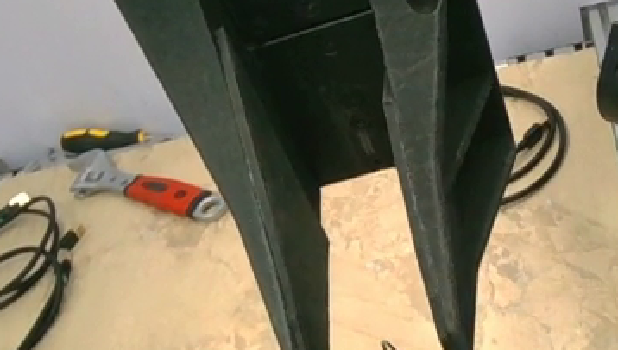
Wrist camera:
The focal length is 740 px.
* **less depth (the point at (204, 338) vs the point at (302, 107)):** the point at (302, 107)
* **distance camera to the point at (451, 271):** 15.2 cm
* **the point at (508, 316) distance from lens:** 50.7 cm
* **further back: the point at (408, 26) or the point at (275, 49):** the point at (275, 49)
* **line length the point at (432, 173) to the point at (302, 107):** 5.4 cm
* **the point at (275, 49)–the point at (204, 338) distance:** 45.7 cm
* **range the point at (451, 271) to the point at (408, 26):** 5.2 cm
